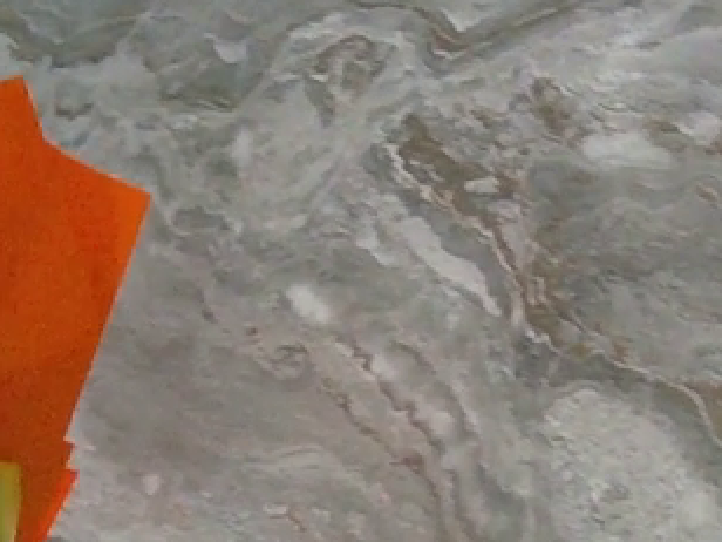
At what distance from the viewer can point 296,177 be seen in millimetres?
453

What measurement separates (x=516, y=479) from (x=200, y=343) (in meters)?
0.192

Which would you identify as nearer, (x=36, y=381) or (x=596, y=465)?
(x=596, y=465)

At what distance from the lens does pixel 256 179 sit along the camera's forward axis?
1.543 ft

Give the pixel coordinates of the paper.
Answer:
[19,287]

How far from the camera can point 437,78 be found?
41.4 centimetres

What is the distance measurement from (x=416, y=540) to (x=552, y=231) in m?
0.127

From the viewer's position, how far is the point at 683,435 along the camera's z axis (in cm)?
28.4

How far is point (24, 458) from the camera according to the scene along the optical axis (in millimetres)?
333

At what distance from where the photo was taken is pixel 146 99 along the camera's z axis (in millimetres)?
562

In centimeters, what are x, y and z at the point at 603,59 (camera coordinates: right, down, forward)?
(9.7, -8.5, 35.7)

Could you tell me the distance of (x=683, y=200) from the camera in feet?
1.026

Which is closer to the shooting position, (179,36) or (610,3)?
(610,3)

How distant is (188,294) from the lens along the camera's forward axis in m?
0.473

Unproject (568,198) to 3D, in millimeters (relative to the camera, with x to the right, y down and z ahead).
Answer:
(80, -28, 346)

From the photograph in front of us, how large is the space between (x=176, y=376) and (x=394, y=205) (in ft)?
0.459

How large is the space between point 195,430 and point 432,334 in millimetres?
134

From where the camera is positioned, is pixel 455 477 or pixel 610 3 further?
pixel 610 3
